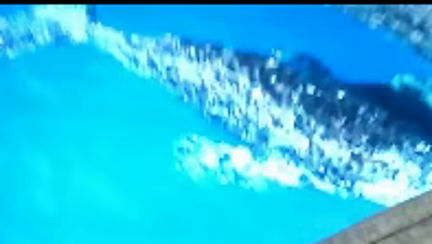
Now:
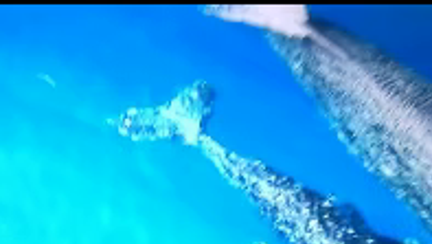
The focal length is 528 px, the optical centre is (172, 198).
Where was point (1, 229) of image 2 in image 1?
out of view
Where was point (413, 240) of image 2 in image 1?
[404, 77]
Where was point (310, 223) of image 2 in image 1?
[252, 94]
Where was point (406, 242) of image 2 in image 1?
[395, 82]
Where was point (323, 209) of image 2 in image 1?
[267, 72]
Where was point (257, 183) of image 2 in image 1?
[173, 64]
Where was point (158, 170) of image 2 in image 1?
[49, 84]
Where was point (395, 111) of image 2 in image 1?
out of view
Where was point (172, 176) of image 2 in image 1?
[66, 88]
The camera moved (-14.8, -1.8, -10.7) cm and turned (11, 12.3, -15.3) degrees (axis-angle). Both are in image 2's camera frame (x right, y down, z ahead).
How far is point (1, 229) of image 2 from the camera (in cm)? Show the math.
In image 1: out of view, so can't triangulate
Depth by eye ~ 45.2 cm
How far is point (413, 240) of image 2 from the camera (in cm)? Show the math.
In image 1: (404, 77)
Lens distortion: small
Without the rotation = (404, 77) rotated by (-11, -12.3, 15.3) degrees = (286, 230)
Disparity in x = 286 - 413 = -127 px
Pixels from centre = 286 - 172 = 114 px
Depth = (focal length * move right - pixels from centre * move ahead) / disparity = (528 * (-14.8) - 114 * (-10.7)) / (-127) = (-7814.4 - (-1219.8)) / (-127) = -6594.6 / (-127) = 51.9 cm
